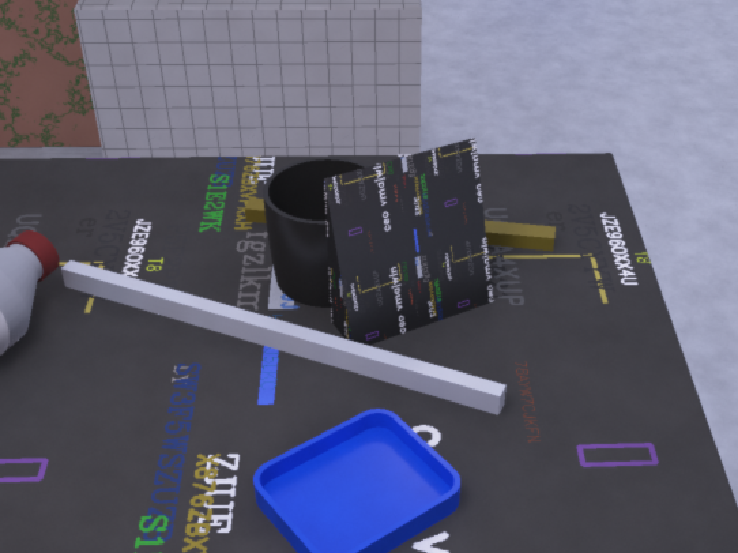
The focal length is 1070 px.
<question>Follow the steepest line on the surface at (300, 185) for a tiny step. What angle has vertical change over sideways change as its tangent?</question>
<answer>about 89 deg</answer>
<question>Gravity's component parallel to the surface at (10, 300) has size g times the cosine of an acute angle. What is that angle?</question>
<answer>about 21 deg</answer>
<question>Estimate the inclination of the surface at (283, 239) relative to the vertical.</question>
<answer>about 1 deg</answer>
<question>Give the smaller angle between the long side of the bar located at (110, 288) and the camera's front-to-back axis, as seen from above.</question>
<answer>about 64 deg</answer>
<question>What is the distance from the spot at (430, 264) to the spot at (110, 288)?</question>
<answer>about 20.4 centimetres</answer>
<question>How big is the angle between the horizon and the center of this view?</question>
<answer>about 37 deg</answer>
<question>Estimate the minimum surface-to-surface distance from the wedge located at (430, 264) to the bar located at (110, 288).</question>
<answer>about 0.8 centimetres</answer>
